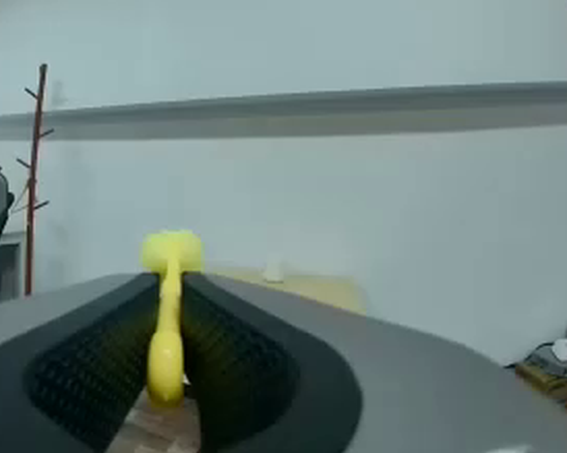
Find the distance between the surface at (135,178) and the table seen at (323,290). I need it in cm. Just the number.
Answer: 99.6
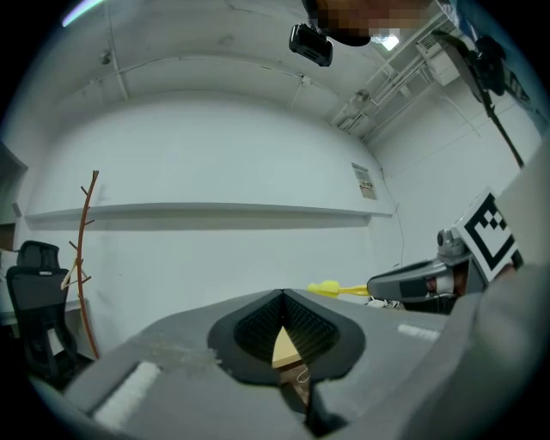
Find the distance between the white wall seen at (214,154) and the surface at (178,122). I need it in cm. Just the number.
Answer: 54.4
